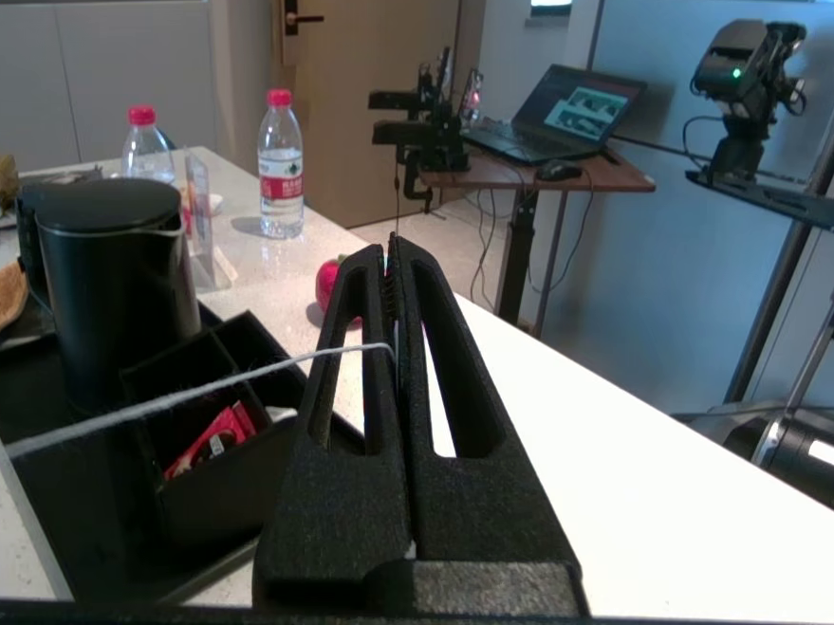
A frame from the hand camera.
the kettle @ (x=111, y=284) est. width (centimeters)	12
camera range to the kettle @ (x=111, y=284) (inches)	20
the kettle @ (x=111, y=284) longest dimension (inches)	7
